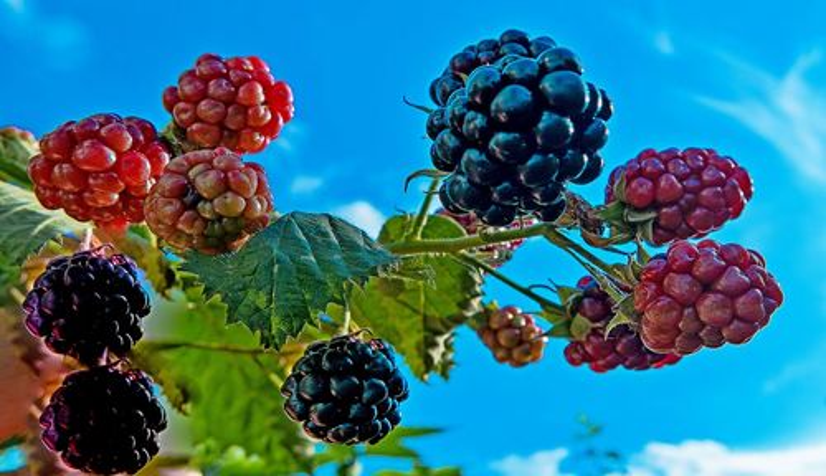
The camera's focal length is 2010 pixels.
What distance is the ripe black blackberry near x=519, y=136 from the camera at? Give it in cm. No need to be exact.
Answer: Maybe 27 centimetres.
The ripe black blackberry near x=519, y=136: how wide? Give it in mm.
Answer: 23 millimetres
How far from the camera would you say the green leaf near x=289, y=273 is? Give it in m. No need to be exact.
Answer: Approximately 0.28 metres.
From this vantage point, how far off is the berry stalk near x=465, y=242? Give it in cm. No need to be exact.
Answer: Depth: 30 centimetres.
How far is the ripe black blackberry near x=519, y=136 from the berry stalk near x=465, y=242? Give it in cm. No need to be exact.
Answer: Around 4 centimetres, point to point.
